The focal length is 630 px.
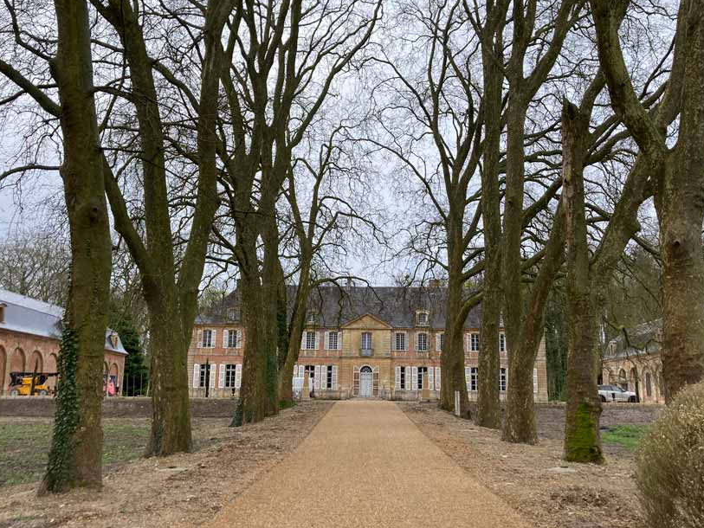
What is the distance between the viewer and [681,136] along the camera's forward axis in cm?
699

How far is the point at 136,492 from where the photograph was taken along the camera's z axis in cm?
723

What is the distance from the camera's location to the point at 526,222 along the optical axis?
678 inches

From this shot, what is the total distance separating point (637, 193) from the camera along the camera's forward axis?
9.76m

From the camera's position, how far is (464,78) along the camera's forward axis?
1965 centimetres

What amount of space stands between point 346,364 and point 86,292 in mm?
47314

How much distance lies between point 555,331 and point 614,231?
2200cm

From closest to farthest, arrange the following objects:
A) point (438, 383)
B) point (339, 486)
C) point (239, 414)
point (339, 486)
point (239, 414)
point (438, 383)

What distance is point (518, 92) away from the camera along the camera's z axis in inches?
527

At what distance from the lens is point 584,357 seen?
9.56 m

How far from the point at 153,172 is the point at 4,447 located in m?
8.63

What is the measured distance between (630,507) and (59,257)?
9925 mm

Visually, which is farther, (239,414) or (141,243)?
(239,414)

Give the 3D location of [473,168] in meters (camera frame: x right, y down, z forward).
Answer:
(4.15, -3.27, 21.16)

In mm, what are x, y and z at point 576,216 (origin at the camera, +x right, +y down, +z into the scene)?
(3604, -758, 9883)

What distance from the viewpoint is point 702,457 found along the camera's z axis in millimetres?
3123

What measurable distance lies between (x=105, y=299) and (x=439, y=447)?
6819 mm

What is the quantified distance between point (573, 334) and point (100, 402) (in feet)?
22.6

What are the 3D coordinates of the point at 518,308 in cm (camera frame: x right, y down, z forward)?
(362, 97, 1346)

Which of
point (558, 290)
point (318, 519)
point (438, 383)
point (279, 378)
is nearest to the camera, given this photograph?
point (318, 519)

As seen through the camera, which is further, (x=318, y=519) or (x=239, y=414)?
(x=239, y=414)

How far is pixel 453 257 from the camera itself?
2245 centimetres
